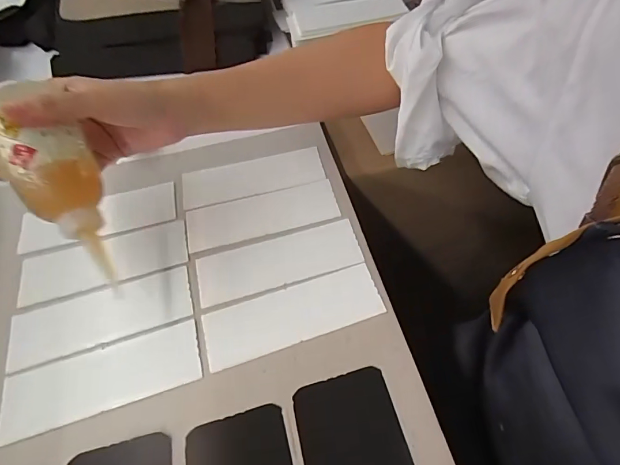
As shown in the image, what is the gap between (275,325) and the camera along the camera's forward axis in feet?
1.162

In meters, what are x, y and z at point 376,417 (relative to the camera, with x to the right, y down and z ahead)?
(0.049, 0.135, 0.304)

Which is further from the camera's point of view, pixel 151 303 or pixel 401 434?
pixel 151 303

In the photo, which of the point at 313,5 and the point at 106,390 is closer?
the point at 106,390

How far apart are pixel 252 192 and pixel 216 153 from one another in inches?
3.22

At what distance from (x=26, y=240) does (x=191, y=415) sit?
0.788 ft

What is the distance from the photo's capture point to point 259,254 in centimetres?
39.7

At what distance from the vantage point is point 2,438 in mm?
324

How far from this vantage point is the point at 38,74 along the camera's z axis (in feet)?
2.079

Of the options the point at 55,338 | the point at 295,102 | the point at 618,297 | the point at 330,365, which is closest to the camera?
the point at 618,297

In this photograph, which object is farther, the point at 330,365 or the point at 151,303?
the point at 151,303

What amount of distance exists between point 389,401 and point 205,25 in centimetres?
52.1

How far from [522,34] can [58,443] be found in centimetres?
42.9

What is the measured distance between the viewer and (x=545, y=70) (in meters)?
0.254

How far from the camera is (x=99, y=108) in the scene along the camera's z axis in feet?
1.124

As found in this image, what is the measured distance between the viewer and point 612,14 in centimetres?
20.8

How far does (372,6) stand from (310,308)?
1.426 ft

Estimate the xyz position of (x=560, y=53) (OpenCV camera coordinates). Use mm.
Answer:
(151, -108, 242)

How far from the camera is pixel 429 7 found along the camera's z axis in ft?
1.131

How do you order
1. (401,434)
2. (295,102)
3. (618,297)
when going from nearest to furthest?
(618,297) < (401,434) < (295,102)

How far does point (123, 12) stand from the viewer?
1.899 feet

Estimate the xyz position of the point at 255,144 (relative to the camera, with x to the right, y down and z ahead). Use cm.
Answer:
(-6.0, -9.8, 47.8)

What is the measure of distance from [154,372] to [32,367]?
0.098 metres
